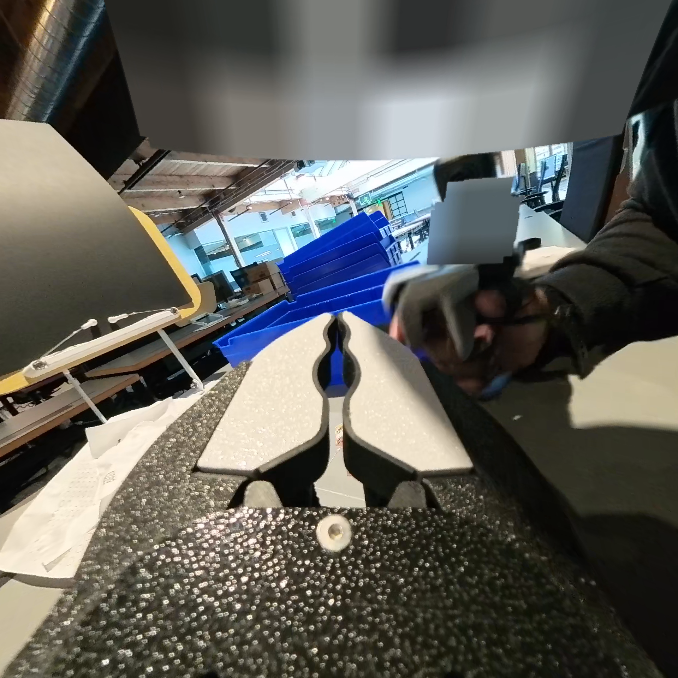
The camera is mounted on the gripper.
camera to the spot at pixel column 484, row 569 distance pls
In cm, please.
4.5 cm
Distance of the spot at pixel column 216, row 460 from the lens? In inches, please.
2.5 in
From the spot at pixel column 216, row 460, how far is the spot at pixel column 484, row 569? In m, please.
0.055 m
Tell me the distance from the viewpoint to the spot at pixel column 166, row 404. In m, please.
0.361 m
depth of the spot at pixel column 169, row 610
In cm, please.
4.1 cm
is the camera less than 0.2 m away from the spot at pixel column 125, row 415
No
